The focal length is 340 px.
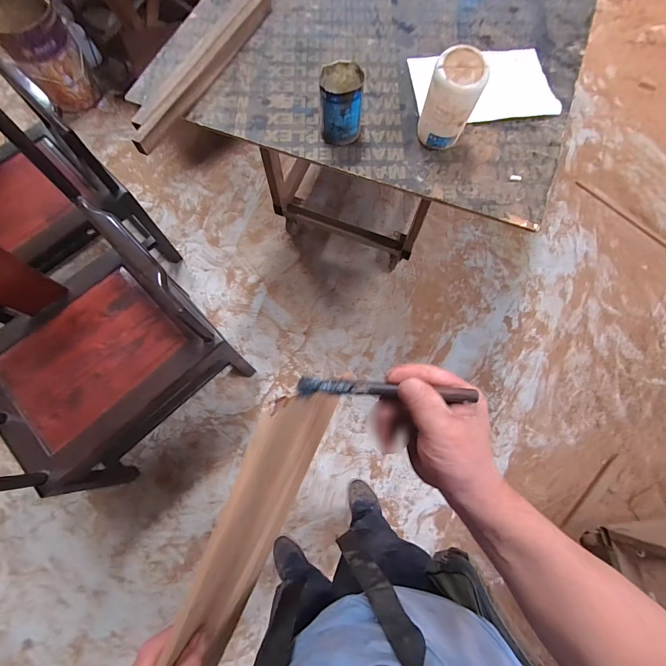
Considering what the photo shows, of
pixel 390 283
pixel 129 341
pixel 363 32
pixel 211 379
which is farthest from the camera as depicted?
pixel 390 283

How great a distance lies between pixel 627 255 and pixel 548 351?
0.57m

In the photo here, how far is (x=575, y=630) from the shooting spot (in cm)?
25.4

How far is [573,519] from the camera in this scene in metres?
1.20

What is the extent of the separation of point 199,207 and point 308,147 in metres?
1.06

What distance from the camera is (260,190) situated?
1.59 m

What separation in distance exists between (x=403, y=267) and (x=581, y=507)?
1.09 metres

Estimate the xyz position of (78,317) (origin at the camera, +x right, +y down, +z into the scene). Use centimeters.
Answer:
(-74.6, -4.5, 100.2)

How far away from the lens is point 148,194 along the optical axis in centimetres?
159.1

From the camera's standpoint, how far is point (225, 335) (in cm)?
139.7

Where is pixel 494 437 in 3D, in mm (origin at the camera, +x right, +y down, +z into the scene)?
(608, 391, 1284)

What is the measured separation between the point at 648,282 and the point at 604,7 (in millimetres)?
1569

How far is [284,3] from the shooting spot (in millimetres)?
835

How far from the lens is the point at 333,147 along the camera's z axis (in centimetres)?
70.6

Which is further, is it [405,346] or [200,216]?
[200,216]

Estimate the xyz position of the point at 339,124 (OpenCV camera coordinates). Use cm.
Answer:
(1.2, -40.3, 66.2)

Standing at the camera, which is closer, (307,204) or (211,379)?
(211,379)

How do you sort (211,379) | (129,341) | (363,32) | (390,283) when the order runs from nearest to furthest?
(363,32)
(129,341)
(211,379)
(390,283)

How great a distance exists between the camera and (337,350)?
4.499ft

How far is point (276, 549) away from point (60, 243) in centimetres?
122.7

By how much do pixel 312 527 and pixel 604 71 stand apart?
8.246ft

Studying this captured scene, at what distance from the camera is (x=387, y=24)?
0.81m

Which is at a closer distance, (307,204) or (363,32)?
(363,32)
